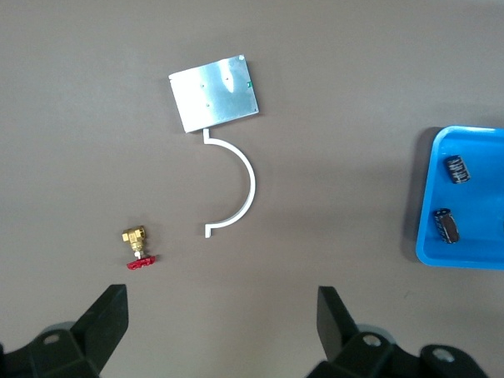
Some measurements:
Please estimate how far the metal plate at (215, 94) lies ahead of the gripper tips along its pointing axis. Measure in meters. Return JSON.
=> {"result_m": 0.393}
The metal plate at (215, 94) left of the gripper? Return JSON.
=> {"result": true}
